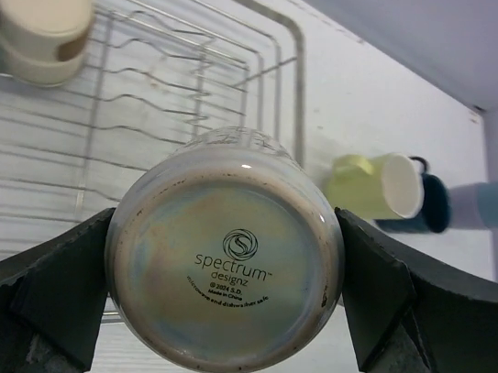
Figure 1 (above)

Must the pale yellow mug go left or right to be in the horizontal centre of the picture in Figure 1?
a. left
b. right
a
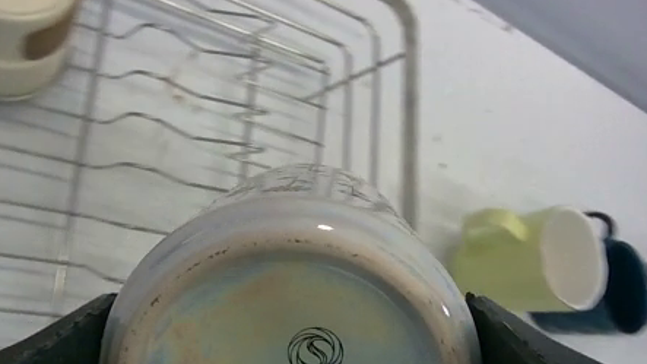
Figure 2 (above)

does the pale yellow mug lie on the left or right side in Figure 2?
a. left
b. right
b
